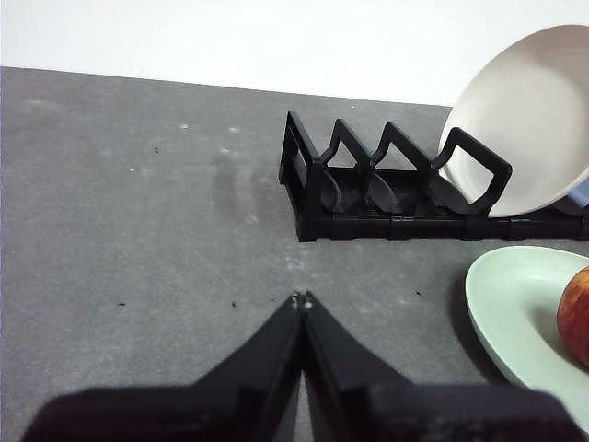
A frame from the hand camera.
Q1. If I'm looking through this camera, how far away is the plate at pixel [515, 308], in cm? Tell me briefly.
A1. Depth: 32.4 cm.

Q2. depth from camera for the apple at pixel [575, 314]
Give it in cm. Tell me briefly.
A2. It's roughly 27.9 cm from the lens.

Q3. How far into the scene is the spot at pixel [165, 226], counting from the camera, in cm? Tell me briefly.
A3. The camera is 35.1 cm from the spot at pixel [165, 226].

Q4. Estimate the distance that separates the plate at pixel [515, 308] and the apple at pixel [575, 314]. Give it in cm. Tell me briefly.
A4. Somewhere around 4.9 cm.

